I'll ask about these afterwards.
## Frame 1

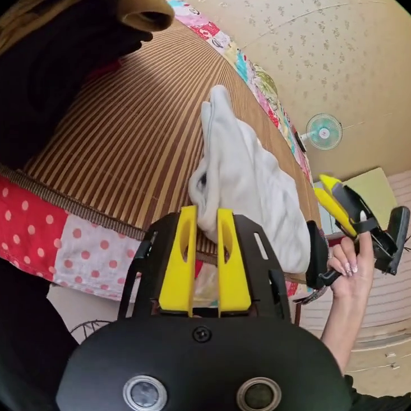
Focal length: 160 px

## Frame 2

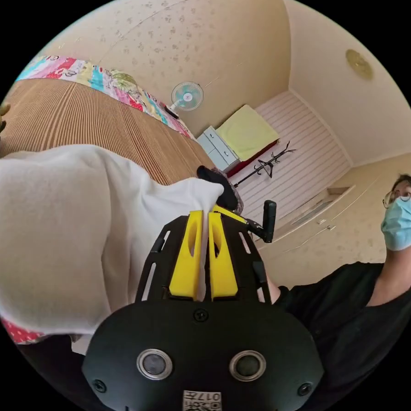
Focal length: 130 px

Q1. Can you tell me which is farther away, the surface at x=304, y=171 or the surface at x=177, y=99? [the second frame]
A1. the surface at x=304, y=171

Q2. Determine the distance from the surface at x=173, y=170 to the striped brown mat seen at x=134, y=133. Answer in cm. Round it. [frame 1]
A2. 7 cm

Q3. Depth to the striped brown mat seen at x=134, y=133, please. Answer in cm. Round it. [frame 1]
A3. 18 cm

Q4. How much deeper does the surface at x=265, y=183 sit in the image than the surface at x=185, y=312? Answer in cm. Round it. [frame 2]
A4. 239 cm

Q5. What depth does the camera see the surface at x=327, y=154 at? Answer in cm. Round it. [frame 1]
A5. 159 cm

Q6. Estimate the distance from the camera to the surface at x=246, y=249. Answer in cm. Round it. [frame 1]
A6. 9 cm

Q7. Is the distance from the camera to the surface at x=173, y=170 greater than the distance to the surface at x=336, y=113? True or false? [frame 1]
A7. false

